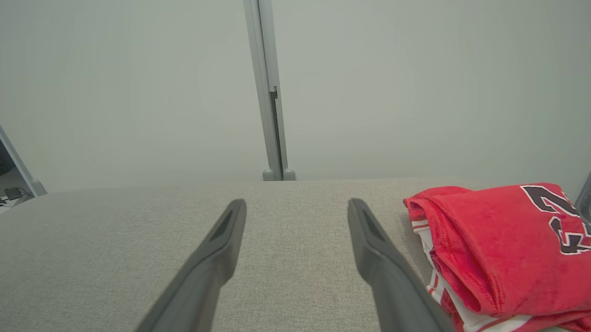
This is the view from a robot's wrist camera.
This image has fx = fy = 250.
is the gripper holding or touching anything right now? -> no, it's open and empty
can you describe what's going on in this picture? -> a gripper with two dark grey fingers is open over a plain, light greyish surface. a folded red cloth item with black and white markings sits at the right, with some white fabric showing underneath. behind it is a pale wall or panel with a metal post in the middle.
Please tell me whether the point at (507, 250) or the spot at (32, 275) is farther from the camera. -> the spot at (32, 275)
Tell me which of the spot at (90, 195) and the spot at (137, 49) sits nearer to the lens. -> the spot at (90, 195)
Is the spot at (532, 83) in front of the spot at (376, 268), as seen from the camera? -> no
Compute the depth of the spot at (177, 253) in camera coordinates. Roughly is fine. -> 13 inches
